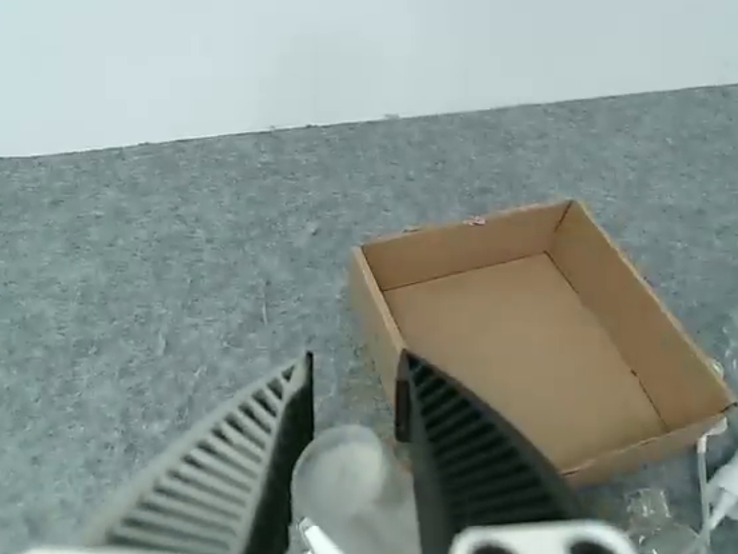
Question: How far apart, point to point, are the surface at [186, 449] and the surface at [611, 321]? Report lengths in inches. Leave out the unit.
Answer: 12.7

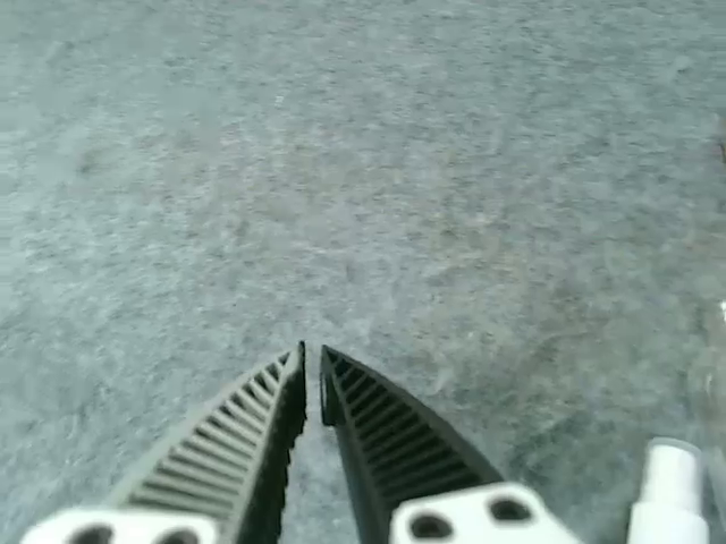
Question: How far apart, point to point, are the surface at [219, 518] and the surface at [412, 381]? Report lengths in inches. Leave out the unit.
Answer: 4.9

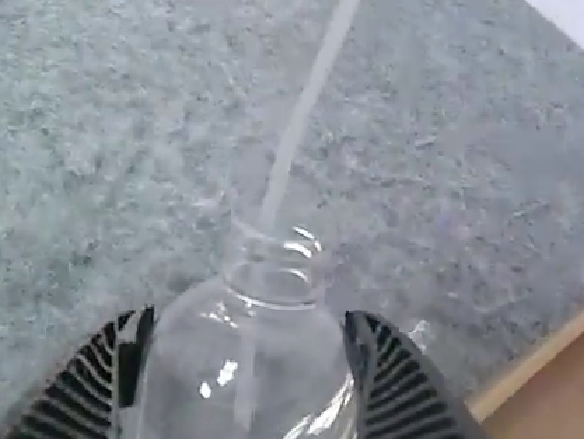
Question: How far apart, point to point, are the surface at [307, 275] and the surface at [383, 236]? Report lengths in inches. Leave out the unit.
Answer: 2.0

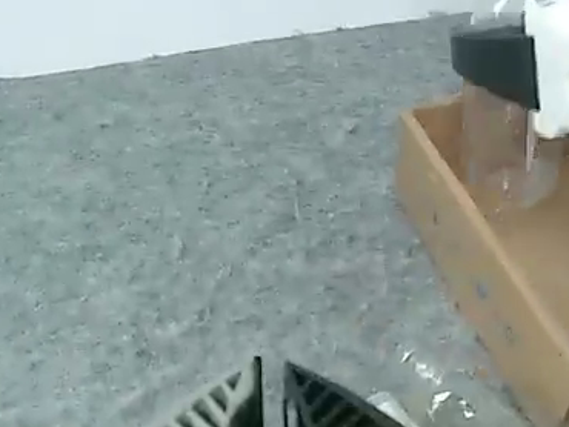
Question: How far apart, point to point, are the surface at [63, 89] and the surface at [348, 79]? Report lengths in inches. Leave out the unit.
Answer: 7.1

